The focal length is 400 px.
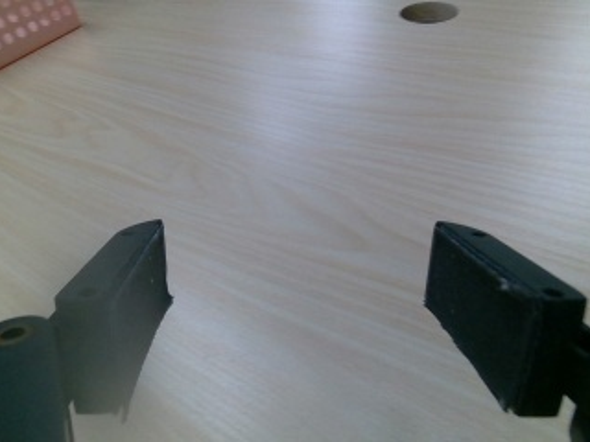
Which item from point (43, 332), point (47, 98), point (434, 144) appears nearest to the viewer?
point (43, 332)

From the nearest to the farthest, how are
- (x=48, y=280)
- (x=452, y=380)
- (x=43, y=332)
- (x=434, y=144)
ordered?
(x=43, y=332), (x=452, y=380), (x=48, y=280), (x=434, y=144)

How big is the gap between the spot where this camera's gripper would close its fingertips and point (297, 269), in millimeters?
77

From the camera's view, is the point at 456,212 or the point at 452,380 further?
the point at 456,212

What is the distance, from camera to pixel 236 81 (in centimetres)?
31.4

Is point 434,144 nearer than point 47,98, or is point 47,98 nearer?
point 434,144

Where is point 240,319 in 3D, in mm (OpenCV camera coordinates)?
(-24, 43, 172)

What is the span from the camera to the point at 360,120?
264 millimetres

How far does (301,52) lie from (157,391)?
0.287 metres

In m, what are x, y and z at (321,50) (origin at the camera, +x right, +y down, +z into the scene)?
(0.022, -0.143, 0.337)

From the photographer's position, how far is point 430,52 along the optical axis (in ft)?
1.036

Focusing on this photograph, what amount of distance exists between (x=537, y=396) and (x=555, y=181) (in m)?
0.172

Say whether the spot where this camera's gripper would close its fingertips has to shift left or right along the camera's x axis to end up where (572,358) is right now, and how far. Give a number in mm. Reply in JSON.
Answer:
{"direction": "right", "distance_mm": 47}

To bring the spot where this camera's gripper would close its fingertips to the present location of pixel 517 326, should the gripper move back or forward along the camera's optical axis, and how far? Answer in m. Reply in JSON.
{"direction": "back", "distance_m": 0.040}

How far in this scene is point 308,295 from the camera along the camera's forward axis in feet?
0.585

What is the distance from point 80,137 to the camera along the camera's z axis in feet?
0.926

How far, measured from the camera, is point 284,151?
0.248m

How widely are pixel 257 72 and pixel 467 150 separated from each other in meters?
0.174

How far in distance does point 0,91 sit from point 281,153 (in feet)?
0.976

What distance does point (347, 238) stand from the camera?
0.198m

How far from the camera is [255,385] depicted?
0.501 feet

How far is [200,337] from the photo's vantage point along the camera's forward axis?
168 mm

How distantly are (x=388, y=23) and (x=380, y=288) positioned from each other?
27.7 cm

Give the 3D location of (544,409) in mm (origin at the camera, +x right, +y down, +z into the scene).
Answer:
(44, 34, 75)

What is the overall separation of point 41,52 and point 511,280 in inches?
19.35

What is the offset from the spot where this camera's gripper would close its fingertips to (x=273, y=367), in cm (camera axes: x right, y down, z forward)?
(-0.8, 5.1, 4.4)

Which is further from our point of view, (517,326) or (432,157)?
(432,157)
